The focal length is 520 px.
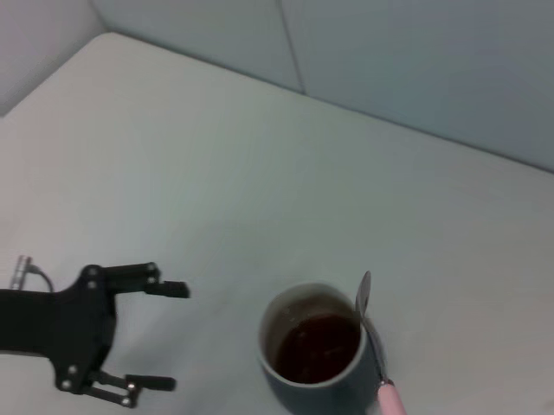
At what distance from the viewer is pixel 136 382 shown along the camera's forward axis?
34.8cm

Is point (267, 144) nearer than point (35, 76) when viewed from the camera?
Yes

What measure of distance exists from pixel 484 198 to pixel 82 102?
540 mm

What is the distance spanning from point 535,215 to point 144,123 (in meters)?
0.465

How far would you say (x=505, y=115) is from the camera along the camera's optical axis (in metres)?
0.472

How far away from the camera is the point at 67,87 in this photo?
760 millimetres

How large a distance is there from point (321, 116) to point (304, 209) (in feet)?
0.437

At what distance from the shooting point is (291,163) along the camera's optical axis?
57.8 centimetres

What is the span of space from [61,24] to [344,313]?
0.664 meters

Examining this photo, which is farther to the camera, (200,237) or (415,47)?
(200,237)

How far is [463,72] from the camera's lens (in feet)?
1.514

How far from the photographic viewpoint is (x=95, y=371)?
0.353 m

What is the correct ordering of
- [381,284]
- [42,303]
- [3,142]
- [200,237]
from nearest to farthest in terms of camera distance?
1. [42,303]
2. [381,284]
3. [200,237]
4. [3,142]

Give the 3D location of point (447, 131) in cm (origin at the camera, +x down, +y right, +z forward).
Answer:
(-7.9, 16.7, 53.7)

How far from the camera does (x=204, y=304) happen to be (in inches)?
19.61

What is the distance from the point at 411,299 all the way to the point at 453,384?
3.01 inches

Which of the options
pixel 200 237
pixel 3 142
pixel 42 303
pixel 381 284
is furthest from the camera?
pixel 3 142

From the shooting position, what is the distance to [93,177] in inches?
25.07

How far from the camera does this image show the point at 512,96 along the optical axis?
45.1 centimetres

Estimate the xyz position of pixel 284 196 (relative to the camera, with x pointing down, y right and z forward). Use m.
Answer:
(-0.013, 0.002, 0.553)

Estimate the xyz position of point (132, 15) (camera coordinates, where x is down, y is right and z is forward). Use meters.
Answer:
(-0.273, -0.212, 0.744)

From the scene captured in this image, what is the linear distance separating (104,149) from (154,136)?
6.6 cm

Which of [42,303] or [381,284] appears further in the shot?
[381,284]
